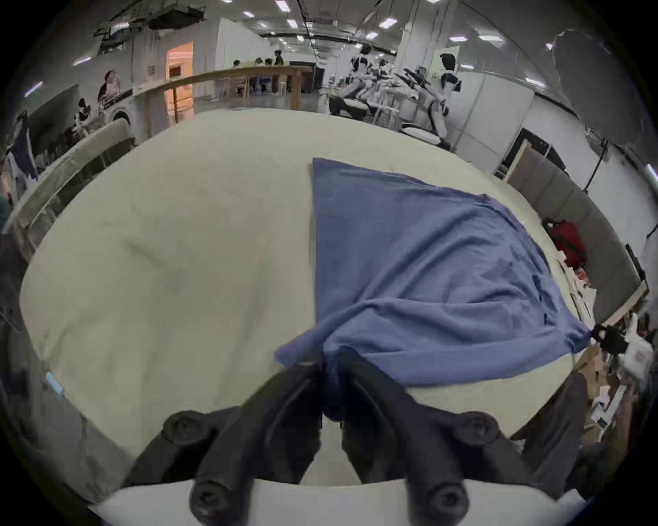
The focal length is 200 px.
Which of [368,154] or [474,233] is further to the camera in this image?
[368,154]

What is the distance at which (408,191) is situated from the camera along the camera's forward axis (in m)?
0.32

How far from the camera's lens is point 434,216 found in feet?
0.91

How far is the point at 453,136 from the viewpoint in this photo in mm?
2513

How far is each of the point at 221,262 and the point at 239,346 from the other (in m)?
0.09

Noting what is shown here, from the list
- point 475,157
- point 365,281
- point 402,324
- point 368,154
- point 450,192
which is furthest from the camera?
point 475,157

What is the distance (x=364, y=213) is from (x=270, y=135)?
15.61 inches

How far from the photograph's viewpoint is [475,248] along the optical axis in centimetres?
24.3

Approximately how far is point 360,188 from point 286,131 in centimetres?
37.7

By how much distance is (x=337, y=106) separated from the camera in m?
2.72

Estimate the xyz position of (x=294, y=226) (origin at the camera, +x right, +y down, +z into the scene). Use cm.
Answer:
(-4.0, -4.1, 21.9)

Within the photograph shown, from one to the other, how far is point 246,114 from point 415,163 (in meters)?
0.72

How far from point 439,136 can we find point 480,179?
1963 mm

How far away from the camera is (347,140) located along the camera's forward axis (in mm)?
499

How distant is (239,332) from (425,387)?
0.518ft

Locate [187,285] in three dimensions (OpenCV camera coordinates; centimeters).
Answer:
(-13.1, 2.1, 15.0)

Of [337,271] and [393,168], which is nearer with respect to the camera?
[337,271]

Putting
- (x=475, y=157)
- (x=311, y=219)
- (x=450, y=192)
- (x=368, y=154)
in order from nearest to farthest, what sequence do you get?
(x=311, y=219) → (x=450, y=192) → (x=368, y=154) → (x=475, y=157)

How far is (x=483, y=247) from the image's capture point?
0.25 meters

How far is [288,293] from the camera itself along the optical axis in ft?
0.54

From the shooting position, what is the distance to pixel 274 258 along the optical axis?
0.613 feet

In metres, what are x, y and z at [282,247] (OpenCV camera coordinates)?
(-0.048, -0.016, 0.197)

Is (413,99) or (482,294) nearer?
(482,294)
